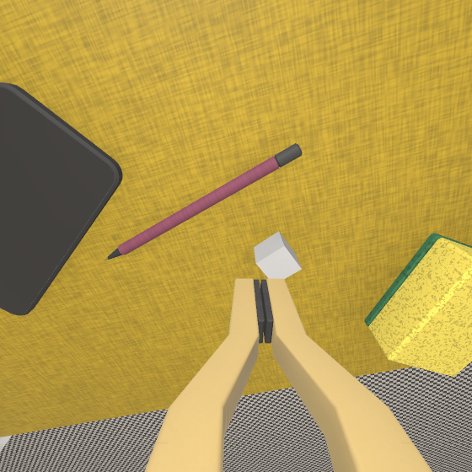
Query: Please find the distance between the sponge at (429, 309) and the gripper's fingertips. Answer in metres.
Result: 0.123 m
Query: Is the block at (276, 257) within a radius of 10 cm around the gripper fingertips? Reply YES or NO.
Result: YES
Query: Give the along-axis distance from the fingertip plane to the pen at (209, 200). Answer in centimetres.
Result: 6.3 cm
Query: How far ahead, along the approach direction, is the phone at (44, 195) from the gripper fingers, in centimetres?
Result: 6.3 cm
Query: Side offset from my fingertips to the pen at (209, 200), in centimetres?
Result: Left 2.5 cm
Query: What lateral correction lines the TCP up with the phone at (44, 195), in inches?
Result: Left 4.8 in
